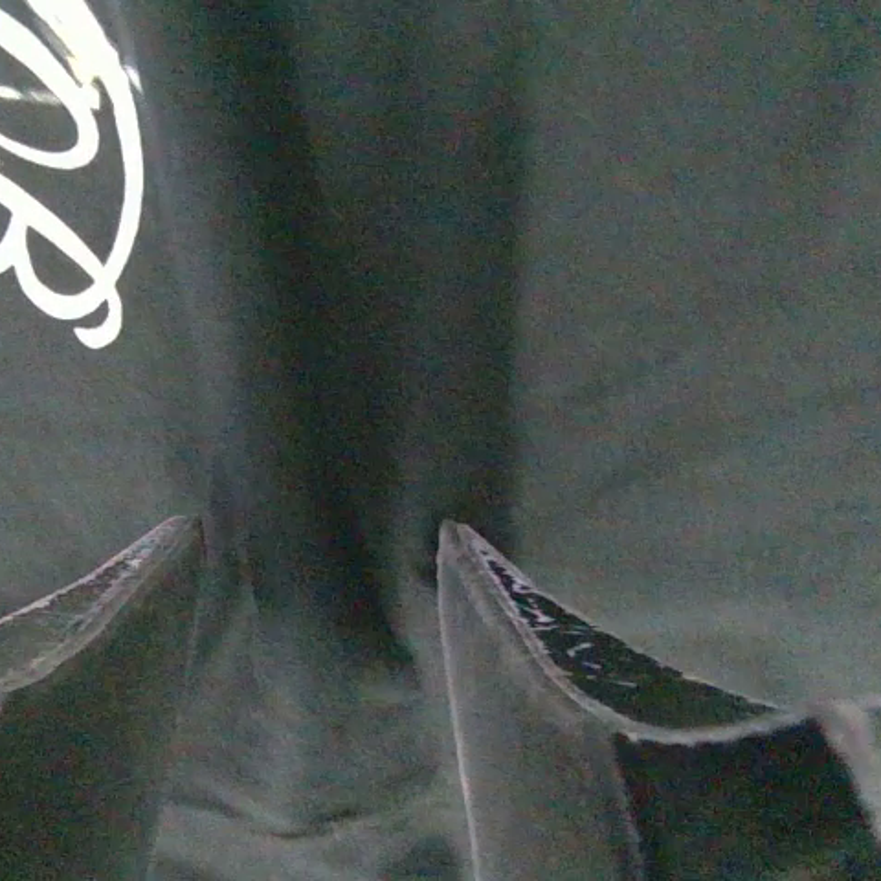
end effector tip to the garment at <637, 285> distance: 0.07 metres
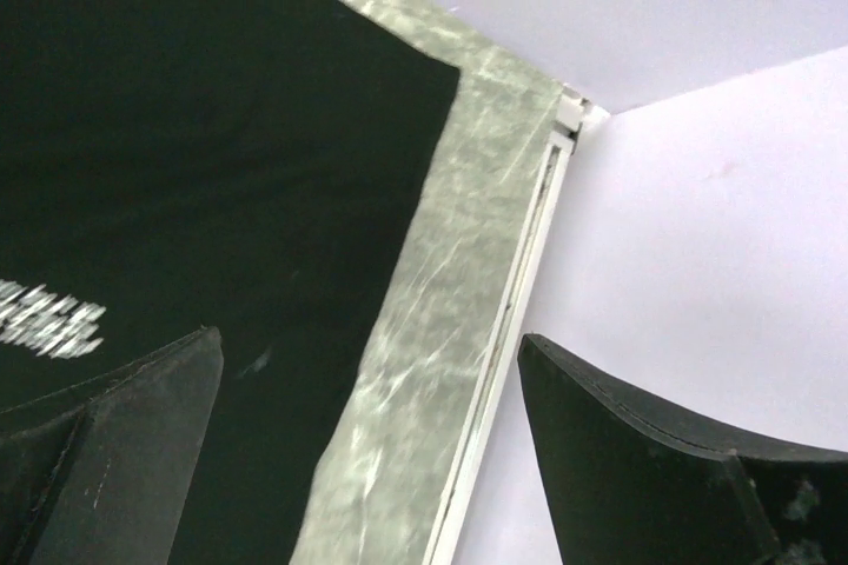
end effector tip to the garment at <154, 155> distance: 0.19 metres
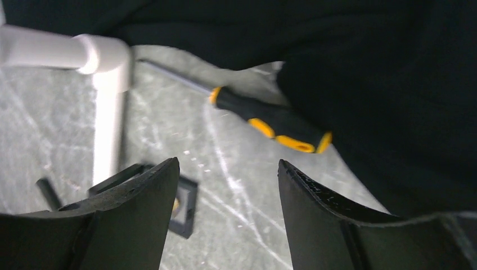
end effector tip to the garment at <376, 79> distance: 0.11 metres
